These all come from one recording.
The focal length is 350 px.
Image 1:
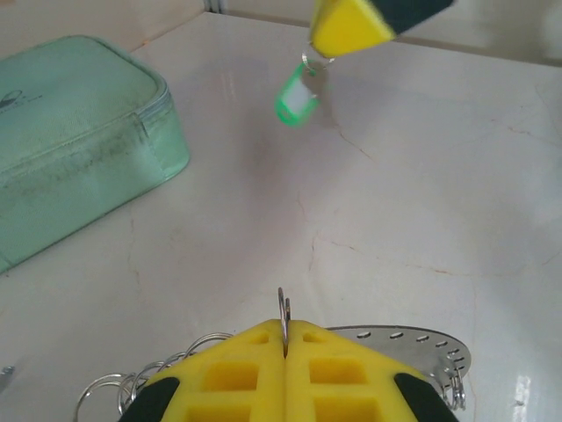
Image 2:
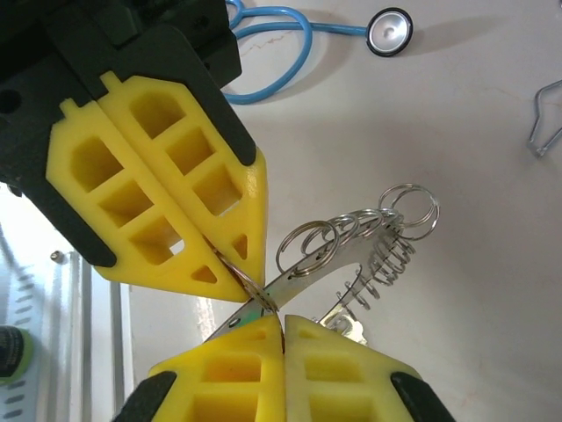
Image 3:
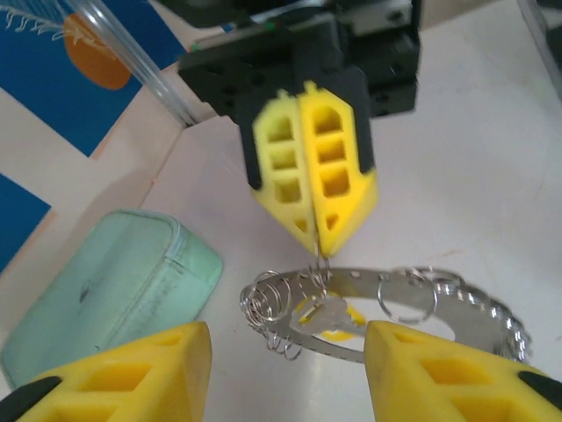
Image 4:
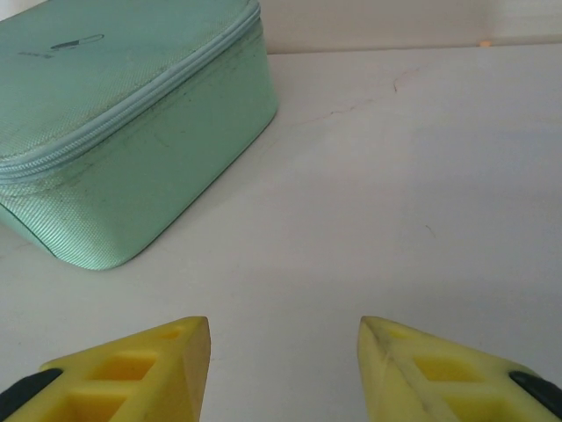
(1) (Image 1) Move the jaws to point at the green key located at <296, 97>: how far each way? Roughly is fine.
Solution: Right: 0.01 metres / up: 0.04 metres.
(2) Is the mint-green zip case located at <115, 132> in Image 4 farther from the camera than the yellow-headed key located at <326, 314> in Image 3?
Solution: Yes.
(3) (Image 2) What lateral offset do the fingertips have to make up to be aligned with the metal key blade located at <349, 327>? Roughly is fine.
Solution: Right: 0.05 metres.
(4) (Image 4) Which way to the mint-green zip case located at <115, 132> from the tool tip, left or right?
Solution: Left.
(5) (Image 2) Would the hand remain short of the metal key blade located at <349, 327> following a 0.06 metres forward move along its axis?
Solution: Yes.
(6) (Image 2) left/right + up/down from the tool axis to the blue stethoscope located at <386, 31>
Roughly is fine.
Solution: Right: 0.10 metres / up: 0.08 metres.
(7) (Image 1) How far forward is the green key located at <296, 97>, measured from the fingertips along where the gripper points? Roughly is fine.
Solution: 0.13 metres.
